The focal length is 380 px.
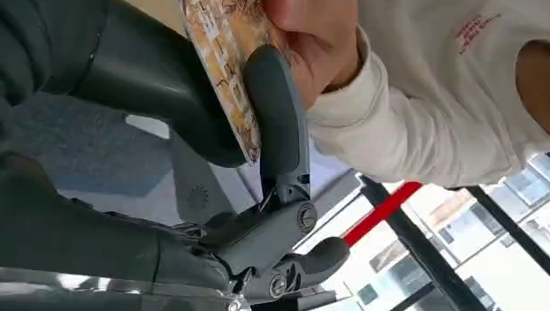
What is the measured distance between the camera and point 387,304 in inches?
136.87

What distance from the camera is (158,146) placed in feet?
6.06

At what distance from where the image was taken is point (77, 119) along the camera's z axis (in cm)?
147.5

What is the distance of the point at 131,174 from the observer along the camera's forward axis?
6.241ft

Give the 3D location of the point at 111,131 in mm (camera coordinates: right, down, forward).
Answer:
(-688, -103, 1615)

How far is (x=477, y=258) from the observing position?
10.069ft

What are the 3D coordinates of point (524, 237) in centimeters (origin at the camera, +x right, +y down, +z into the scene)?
(190.0, 62.2, 287.4)

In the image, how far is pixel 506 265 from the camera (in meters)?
2.96

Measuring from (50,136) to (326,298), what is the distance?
3.883 feet

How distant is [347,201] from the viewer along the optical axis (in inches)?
152.37

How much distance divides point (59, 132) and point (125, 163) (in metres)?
0.38

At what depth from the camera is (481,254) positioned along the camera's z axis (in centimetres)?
306.2

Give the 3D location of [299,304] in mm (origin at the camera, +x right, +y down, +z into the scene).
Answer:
(65, 400, 1030)

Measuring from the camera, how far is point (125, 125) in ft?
5.35
